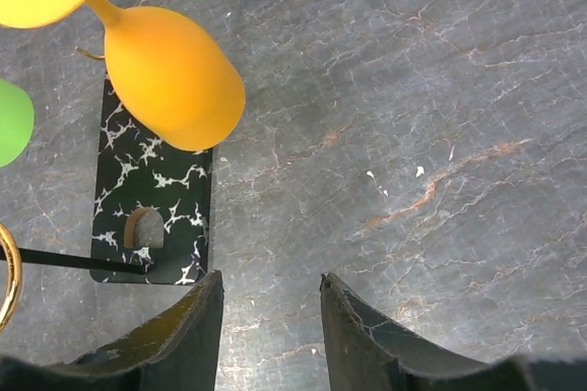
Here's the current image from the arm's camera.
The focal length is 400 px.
Looking down the gripper's axis, the fingertips are behind the stem located at (x=108, y=11) by 0.148 m.
The side offset from the fingertips to the stem located at (x=108, y=11) works out to 0.088 m to the left.
